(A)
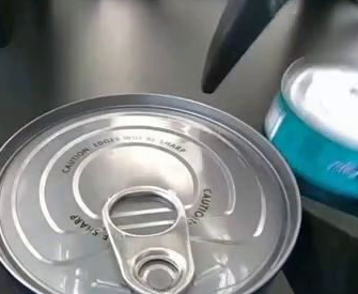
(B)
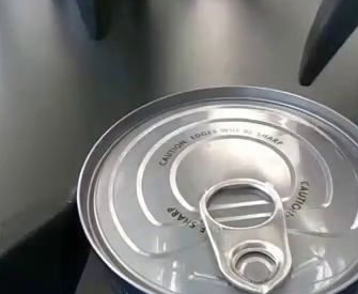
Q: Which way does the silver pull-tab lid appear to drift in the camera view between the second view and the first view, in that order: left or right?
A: Left
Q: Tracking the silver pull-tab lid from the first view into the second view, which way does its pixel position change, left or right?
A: Right
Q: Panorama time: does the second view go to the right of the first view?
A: No
